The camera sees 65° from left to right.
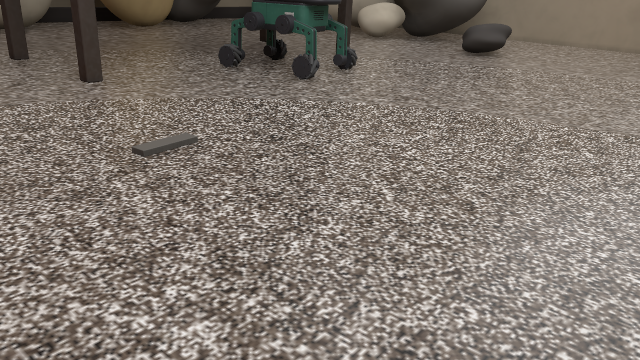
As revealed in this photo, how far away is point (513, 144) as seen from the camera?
1547mm

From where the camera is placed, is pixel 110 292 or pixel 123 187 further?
pixel 123 187

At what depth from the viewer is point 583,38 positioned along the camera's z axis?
14.788 ft

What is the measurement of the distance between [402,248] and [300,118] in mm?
908

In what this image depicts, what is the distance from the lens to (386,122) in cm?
172.2

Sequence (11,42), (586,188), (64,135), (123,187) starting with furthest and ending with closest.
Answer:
(11,42), (64,135), (586,188), (123,187)

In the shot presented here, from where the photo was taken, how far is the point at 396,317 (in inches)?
27.98

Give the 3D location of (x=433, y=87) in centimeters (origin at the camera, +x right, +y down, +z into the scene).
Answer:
(53.3, -43.5, 237.2)

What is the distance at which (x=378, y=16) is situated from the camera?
168.75 inches

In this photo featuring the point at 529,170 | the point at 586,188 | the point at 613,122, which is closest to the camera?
the point at 586,188

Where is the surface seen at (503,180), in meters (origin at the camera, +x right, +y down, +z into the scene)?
(0.453, 0.001, 1.247)

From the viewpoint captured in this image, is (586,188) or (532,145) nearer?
(586,188)

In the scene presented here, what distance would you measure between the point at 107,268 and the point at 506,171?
98.2 cm

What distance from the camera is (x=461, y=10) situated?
4186 millimetres

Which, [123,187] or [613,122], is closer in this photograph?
[123,187]

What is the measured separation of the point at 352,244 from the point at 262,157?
0.499 metres

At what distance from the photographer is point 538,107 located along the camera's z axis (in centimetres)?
206.8

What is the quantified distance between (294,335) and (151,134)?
3.216 feet

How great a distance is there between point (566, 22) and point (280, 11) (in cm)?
325.8

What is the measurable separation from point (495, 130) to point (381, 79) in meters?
0.924

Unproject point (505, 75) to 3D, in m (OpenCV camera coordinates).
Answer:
(1.035, -0.583, 2.818)

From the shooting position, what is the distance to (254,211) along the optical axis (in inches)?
39.86

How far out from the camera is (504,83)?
2.570 m
